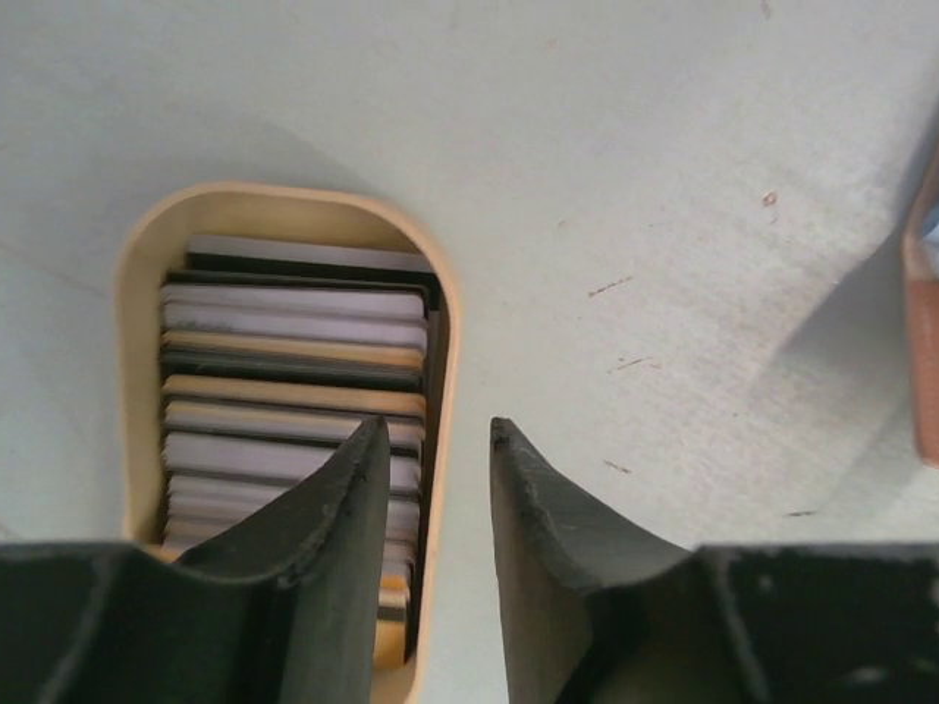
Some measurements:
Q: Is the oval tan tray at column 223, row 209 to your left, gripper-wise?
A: yep
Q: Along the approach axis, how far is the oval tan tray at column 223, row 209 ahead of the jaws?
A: It's 3.0 in.
